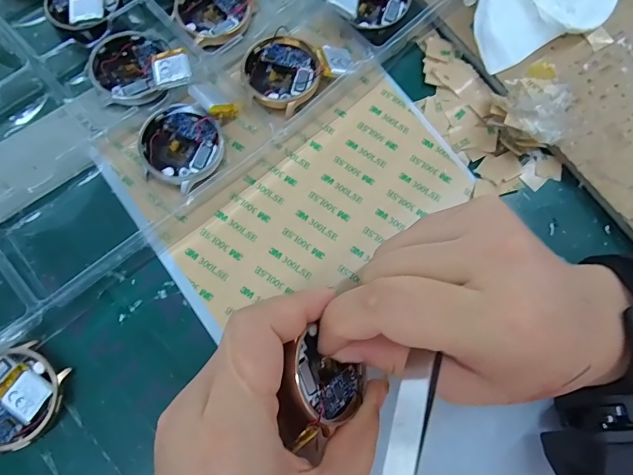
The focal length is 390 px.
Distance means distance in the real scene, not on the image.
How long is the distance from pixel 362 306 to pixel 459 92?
0.571 feet

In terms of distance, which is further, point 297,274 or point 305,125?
point 305,125

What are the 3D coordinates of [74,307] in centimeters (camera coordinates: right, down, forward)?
(-12.0, 3.5, 18.8)

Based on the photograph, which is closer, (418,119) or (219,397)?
(219,397)

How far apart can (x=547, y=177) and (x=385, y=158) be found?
95mm

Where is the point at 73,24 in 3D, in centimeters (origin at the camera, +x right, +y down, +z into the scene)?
(-14.2, -12.3, 23.8)

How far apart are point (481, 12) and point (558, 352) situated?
7.67 inches

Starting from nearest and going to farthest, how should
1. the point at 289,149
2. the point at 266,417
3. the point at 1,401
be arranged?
the point at 266,417 < the point at 1,401 < the point at 289,149

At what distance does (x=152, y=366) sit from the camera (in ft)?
0.613

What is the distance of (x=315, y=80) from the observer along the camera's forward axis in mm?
233

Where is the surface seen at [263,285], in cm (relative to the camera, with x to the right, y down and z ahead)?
(-2.8, 2.6, 20.4)

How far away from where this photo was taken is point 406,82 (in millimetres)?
249

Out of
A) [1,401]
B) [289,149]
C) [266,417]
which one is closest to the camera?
[266,417]

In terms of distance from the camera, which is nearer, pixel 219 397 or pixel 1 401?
pixel 219 397

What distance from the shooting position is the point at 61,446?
6.70 inches

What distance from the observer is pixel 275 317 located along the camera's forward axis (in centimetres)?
13.5

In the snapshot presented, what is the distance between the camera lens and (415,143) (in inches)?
9.37

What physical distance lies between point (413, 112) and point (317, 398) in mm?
175

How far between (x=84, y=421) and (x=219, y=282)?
0.092 meters

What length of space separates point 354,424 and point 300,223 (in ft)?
0.354

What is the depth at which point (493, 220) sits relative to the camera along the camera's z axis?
146 millimetres

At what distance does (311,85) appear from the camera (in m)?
0.232

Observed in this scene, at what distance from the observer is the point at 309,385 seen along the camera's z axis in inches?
5.75
